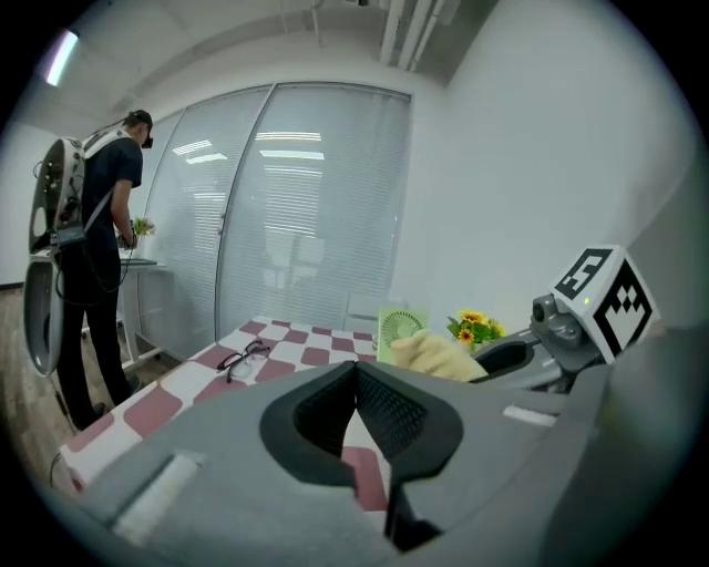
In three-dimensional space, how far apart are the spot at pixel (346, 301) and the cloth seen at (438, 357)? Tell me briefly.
~81.9 cm
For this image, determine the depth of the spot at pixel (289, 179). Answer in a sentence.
The camera is 87.8 cm from the spot at pixel (289, 179).
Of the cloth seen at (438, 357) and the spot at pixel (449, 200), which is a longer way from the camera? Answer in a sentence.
The spot at pixel (449, 200) sits farther back.
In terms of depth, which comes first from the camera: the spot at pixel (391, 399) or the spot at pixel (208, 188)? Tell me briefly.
The spot at pixel (391, 399), I think.
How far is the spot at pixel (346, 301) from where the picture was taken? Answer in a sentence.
I'd say 93.1 cm.
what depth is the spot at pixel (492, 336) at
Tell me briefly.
37.7 cm, roughly.
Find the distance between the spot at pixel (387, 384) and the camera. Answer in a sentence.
The depth is 7.5 cm.
